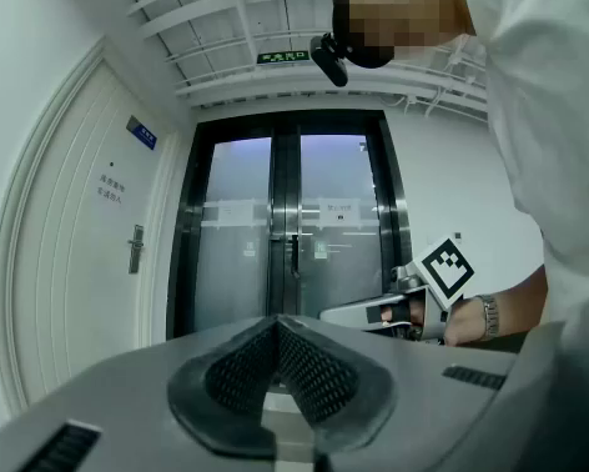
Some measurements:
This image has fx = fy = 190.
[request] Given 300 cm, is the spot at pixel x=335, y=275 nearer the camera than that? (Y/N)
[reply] Y
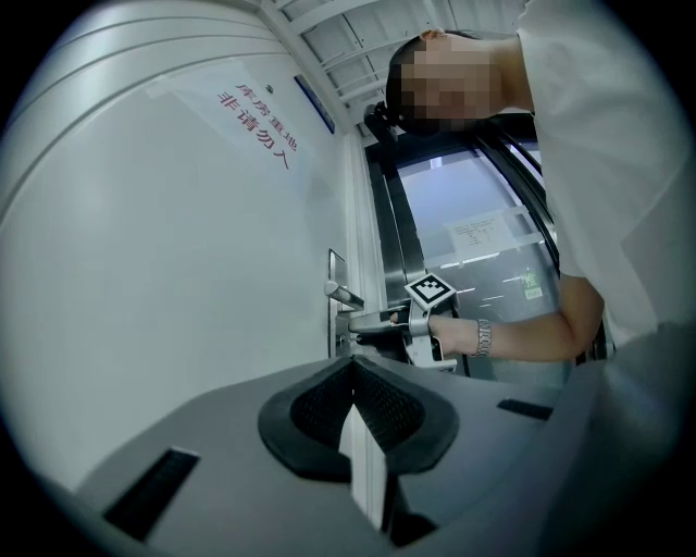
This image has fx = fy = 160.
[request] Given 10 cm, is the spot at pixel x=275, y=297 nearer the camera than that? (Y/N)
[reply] N
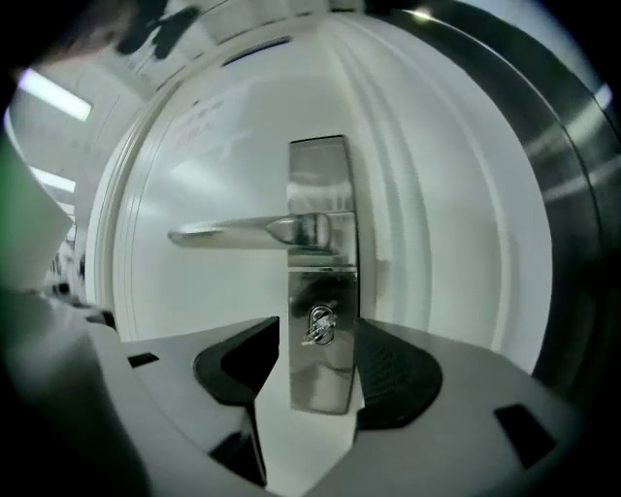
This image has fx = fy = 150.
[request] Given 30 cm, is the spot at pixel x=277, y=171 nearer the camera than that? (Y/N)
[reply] Y
